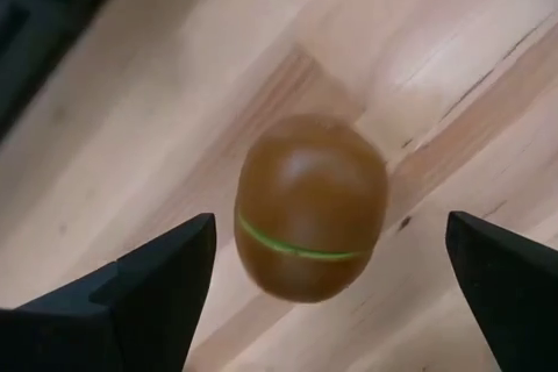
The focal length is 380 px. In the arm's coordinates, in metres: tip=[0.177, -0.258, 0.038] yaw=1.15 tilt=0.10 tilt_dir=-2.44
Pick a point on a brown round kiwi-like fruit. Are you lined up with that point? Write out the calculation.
Brown round kiwi-like fruit: at (312, 195)
Spot straight below the gripper: (336, 221)
Gap right in the image ≈ -0.008 m
Gap up in the image ≈ 0.007 m
Image right, in the arm's axes = (cos(yaw), sin(yaw)) = (cos(1.15), sin(1.15)) = (0.408, 0.913)
Image up, in the arm's axes = (-sin(yaw), cos(yaw)) = (-0.913, 0.408)
Move = gap right × image right + gap up × image up = -0.008 × (0.408, 0.913) + 0.007 × (-0.913, 0.408) = (-0.010, -0.004) m
Target = tip + move = (0.177, -0.258) + (-0.010, -0.004) = (0.167, -0.262) m
Length of the move = √((-0.010)² + (-0.004)²) = 0.011 m
Lined up (within 0.02 m)? 0.011 < 0.02, so yes
